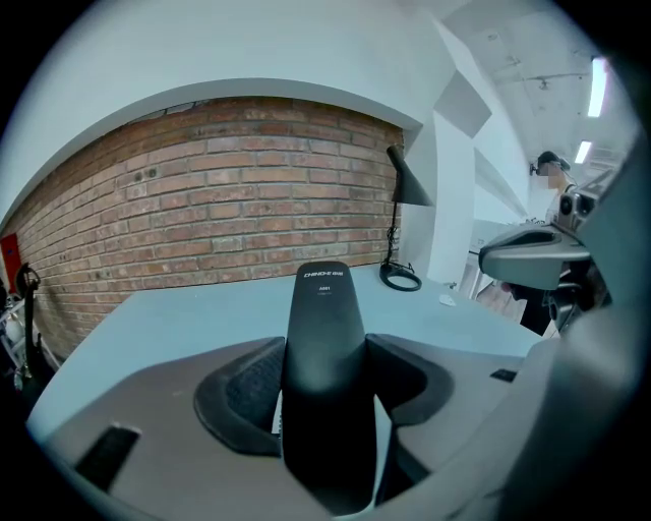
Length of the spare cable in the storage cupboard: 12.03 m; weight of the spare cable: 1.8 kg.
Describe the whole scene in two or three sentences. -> A wide-angle view looks past a dark gripper toward a pale tabletop with a black desk lamp standing on it. Behind the table is a brick wall set under a white arch. On the right, there is some robotic equipment and a person in a dark cap, with bright ceiling lights above.
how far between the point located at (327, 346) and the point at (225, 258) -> Between the point located at (327, 346) and the point at (225, 258), the distance is 56.4 cm.
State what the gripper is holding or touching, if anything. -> Nothing that can be seen
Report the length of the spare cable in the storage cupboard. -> 12.03 m
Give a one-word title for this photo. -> Workspace
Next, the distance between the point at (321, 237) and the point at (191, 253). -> Straight-line distance, the point at (321, 237) to the point at (191, 253): 50.3 cm.
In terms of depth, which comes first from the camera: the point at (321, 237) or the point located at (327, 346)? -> From the camera's viewpoint, the closer of the point at (321, 237) and the point located at (327, 346) is the point located at (327, 346).
